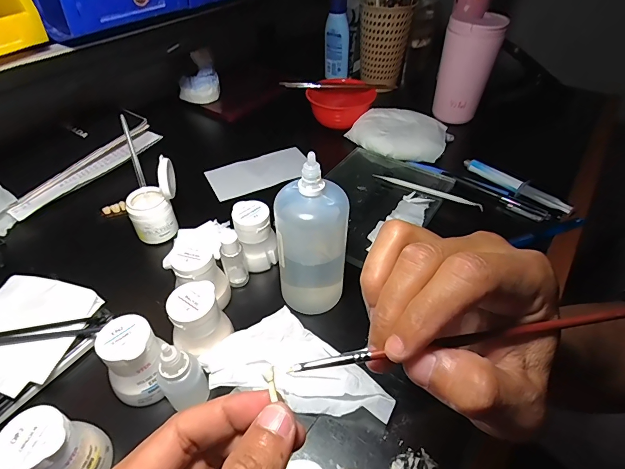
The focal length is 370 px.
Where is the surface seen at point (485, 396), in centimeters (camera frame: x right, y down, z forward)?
(6.4, 5.9, 13.6)

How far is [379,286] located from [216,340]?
0.623 feet

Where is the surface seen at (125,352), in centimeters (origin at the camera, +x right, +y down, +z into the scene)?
(-13.0, 8.2, 25.7)

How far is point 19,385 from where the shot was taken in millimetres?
281

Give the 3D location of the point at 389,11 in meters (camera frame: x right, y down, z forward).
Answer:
(0.123, -0.357, 0.594)

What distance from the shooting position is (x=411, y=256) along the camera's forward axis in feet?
0.547

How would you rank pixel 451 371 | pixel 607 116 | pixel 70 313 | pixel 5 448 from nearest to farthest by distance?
pixel 451 371 < pixel 5 448 < pixel 70 313 < pixel 607 116

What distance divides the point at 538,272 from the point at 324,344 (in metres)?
0.202

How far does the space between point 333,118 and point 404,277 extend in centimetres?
46.4

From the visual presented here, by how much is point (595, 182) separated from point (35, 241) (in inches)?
51.43

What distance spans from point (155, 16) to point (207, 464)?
416mm

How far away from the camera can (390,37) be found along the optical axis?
628 millimetres

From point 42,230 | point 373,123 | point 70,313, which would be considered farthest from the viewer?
point 373,123

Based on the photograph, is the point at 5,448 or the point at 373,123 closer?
the point at 5,448

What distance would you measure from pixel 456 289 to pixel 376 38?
60.4 centimetres

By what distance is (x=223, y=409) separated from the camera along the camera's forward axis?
162 millimetres

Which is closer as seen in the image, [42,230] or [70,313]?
[70,313]

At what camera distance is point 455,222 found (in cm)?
48.0

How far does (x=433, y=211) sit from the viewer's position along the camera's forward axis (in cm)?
44.2

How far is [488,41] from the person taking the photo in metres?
0.505

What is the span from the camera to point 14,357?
0.295 meters

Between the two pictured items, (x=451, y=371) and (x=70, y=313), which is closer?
(x=451, y=371)

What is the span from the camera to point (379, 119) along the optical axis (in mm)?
555
